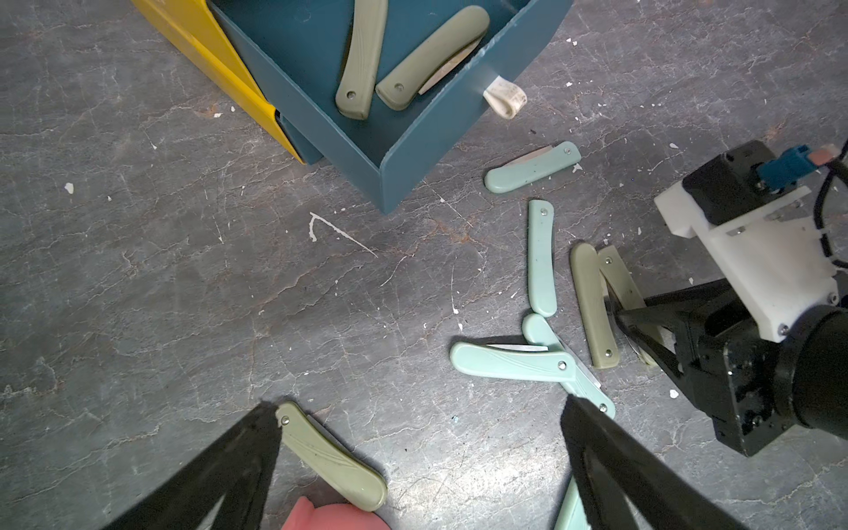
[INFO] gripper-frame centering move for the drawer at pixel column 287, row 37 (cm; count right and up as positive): -9.2, 11.9
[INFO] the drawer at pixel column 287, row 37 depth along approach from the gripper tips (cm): 17.8
